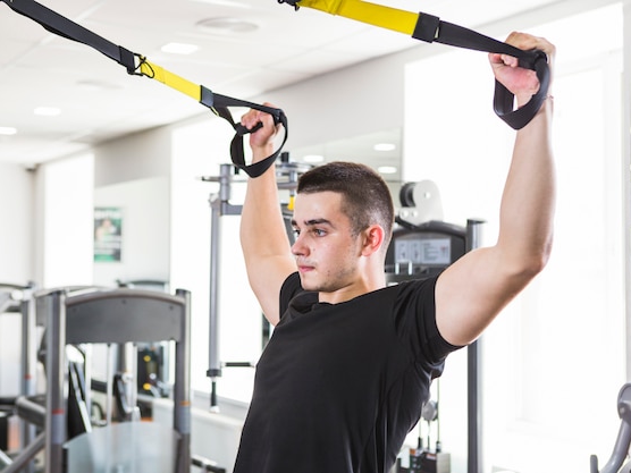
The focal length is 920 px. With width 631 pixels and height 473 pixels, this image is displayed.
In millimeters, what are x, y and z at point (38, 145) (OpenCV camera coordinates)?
(-2594, -849, 8644)

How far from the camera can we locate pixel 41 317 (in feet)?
16.7

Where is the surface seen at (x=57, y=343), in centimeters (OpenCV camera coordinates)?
(-105, 43, 376)

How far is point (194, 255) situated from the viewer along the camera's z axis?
7.09 meters

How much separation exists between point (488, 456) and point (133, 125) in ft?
15.2

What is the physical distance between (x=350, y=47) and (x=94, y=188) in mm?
4475

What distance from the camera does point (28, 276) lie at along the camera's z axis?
10043 millimetres

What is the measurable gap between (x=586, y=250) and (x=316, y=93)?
5.97 ft

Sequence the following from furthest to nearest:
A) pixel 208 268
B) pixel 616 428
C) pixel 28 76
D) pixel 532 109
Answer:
pixel 208 268, pixel 28 76, pixel 616 428, pixel 532 109

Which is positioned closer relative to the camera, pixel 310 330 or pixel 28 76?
pixel 310 330

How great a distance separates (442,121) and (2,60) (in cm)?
241

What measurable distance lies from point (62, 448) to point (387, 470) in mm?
2692

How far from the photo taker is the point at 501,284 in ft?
3.92

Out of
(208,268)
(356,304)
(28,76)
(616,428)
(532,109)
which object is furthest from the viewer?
(208,268)

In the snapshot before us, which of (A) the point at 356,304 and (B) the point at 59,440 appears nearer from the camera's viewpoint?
(A) the point at 356,304

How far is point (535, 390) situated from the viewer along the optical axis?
185 inches

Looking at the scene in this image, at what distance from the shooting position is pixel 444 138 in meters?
4.66

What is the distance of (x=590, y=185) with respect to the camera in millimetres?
4440

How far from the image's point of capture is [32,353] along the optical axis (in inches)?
224

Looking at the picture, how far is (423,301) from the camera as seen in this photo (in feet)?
4.44

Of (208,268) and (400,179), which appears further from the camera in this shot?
(208,268)

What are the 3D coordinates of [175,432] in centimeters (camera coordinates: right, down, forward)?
(-62, 86, 407)

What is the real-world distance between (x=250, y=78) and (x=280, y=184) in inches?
58.8
